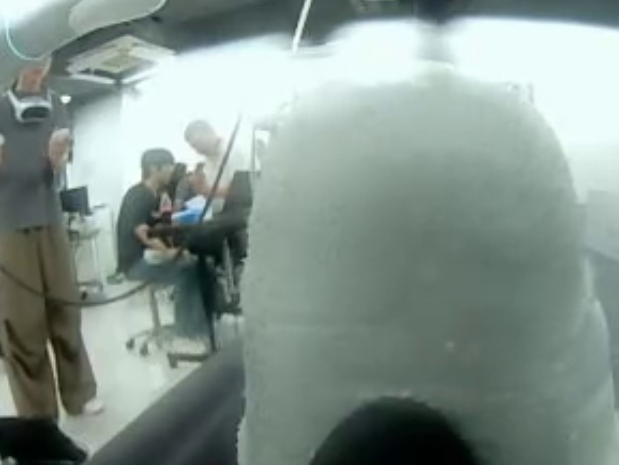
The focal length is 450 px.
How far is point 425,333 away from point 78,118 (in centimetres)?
619.7

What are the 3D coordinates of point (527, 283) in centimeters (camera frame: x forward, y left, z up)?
(6.5, -3.4, -0.7)

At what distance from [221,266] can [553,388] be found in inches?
97.53

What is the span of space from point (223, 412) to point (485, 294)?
17.9 centimetres

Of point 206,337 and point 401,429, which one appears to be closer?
point 401,429

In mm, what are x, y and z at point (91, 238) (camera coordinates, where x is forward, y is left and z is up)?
(4484, 2359, 64)

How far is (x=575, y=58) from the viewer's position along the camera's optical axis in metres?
3.881

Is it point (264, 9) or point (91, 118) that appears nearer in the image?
point (264, 9)

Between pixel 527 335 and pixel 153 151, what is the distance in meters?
2.766

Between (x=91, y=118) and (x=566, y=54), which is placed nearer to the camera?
(x=566, y=54)

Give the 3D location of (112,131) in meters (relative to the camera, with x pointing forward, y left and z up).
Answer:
(5.171, 2.472, 1.334)

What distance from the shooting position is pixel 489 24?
161.18 inches

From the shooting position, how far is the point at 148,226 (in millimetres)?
2458

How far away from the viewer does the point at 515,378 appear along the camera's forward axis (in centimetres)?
6.4

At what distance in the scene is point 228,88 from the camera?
4.779 metres

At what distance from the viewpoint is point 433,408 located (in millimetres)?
65

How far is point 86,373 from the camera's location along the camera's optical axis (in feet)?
6.095

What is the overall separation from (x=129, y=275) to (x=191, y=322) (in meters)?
0.485

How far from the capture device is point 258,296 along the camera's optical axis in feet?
0.263

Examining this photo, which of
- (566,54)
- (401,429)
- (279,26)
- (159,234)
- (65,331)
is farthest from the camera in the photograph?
(279,26)

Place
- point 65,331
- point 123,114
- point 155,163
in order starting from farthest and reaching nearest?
point 123,114
point 155,163
point 65,331

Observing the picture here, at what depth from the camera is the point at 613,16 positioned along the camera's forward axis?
3.683 m

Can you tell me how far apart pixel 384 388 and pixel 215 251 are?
244.5cm
